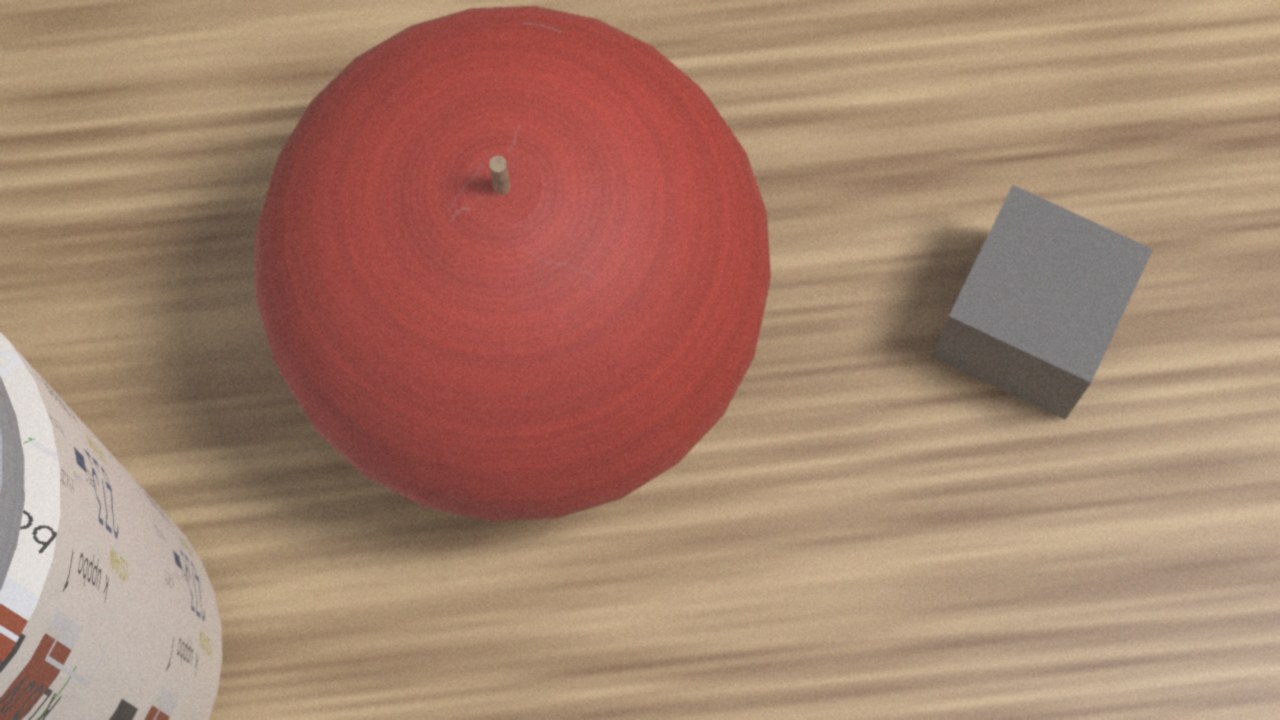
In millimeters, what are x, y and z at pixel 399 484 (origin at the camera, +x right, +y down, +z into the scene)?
(-38, 20, 393)

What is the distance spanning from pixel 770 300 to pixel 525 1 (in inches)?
2.88

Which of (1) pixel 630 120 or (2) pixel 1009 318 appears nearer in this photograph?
(1) pixel 630 120

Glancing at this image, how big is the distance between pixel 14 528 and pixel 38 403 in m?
0.02

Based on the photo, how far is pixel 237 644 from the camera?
1.411 ft

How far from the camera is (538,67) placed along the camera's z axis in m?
0.38

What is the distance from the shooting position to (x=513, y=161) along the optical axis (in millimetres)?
371

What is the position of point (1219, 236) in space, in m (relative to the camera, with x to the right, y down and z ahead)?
(0.105, -0.022, 0.450)

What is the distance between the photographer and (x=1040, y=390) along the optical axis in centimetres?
43.2

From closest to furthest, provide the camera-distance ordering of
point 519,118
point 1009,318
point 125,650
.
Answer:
1. point 125,650
2. point 519,118
3. point 1009,318

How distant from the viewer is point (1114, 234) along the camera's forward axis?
42.2 centimetres

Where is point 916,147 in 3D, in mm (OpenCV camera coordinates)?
(51, -39, 454)

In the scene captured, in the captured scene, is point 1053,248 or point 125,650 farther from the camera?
point 1053,248

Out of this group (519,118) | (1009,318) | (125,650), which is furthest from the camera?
(1009,318)

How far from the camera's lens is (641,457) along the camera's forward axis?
0.39 metres

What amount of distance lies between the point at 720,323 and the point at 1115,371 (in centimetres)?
9.3

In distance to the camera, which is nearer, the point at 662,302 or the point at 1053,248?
the point at 662,302

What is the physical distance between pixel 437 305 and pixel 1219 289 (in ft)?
0.51

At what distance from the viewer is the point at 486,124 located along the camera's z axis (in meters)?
0.37

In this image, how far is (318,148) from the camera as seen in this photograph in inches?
15.10

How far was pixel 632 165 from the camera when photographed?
14.77 inches

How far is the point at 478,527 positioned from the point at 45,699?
122mm

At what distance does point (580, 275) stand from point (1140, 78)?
0.459 ft
